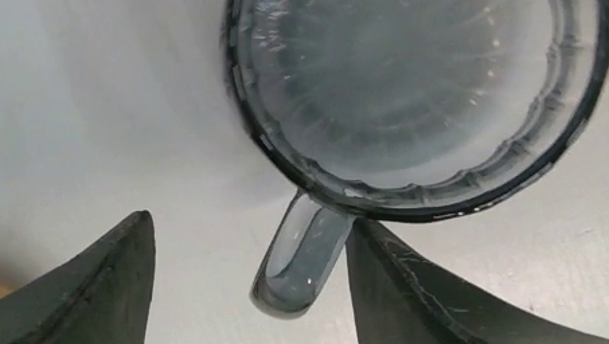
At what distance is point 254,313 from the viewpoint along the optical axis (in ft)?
0.772

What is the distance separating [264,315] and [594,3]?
0.166 metres

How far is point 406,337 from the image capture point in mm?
93

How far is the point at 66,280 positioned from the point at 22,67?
0.158 m

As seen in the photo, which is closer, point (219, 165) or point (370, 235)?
point (370, 235)

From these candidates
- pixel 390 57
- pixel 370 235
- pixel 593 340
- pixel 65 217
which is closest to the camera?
pixel 593 340

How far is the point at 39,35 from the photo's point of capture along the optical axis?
219 mm

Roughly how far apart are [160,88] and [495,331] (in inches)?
6.78

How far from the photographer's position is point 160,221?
0.756ft

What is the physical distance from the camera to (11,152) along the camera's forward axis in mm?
229

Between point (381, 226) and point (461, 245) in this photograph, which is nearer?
point (381, 226)

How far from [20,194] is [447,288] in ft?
0.645

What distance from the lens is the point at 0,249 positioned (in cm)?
23.8

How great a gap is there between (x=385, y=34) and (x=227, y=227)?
9.5 cm

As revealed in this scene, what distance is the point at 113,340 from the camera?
102mm

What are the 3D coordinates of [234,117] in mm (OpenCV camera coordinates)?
(-27, -21, 220)

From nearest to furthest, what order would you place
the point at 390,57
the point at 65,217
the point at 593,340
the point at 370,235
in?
the point at 593,340 → the point at 370,235 → the point at 390,57 → the point at 65,217

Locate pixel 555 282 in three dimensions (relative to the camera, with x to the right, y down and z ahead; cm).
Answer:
(9.3, 4.1, 22.4)

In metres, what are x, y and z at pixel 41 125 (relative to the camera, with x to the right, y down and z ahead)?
(-0.107, -0.019, 0.226)

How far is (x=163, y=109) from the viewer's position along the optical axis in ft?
0.726

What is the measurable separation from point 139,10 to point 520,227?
0.541 feet

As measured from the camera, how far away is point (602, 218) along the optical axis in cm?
21.8

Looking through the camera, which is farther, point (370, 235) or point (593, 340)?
point (370, 235)
